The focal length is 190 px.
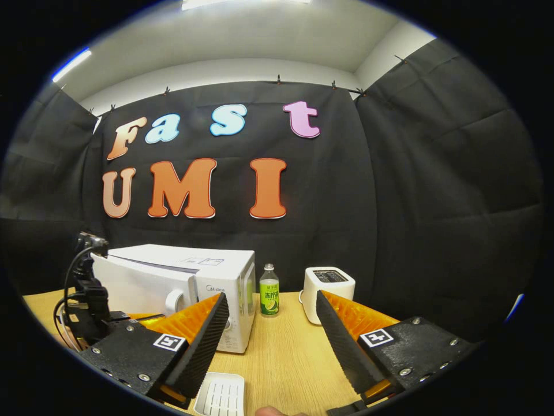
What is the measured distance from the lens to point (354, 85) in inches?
38.68

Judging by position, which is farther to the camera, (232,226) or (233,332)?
(232,226)

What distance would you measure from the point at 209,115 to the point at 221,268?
0.892 meters

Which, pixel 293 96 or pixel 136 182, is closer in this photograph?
pixel 136 182

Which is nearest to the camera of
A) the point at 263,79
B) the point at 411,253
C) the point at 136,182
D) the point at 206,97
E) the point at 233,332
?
the point at 233,332

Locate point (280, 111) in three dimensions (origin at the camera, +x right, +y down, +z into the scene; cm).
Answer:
(2.4, -58.6, 86.1)

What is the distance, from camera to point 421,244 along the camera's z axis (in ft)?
1.844

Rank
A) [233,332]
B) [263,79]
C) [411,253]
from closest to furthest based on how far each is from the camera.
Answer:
1. [233,332]
2. [411,253]
3. [263,79]

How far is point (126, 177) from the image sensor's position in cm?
71.8

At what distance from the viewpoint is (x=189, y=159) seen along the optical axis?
786 mm

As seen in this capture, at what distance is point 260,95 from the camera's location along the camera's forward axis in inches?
34.16

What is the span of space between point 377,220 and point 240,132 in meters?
0.840

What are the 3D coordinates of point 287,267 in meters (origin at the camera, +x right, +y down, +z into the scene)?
(0.050, 0.302, 0.781)

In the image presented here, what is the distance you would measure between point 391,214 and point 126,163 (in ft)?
4.630

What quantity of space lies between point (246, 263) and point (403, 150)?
2.793 feet

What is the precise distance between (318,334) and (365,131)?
44.15 inches

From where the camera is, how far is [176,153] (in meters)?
0.779

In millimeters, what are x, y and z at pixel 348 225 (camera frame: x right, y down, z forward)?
(336, 91, 807)

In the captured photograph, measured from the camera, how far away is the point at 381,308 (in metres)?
0.663

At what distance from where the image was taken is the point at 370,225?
80.6cm

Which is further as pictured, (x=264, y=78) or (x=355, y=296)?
(x=264, y=78)

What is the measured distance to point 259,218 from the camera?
31.23 inches

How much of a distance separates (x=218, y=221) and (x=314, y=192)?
1.497ft
